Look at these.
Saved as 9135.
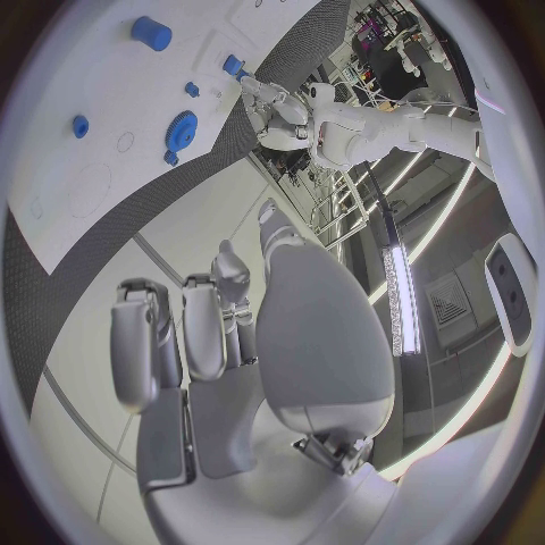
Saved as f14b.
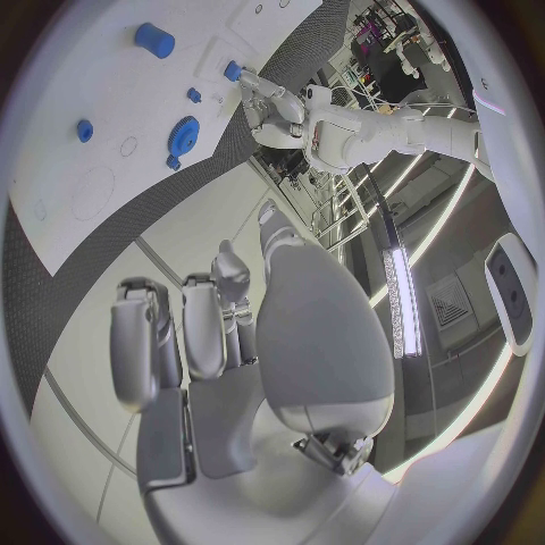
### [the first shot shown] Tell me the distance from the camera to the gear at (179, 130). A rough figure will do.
18 centimetres

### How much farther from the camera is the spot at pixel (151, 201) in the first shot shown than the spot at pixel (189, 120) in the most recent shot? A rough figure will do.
9 centimetres

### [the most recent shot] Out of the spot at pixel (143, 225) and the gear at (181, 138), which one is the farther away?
The spot at pixel (143, 225)

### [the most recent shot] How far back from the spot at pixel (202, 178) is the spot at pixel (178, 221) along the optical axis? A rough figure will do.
53 centimetres

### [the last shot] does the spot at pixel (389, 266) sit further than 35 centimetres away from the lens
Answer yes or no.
Yes

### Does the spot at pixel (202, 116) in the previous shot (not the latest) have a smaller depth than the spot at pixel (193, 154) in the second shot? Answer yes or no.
Yes

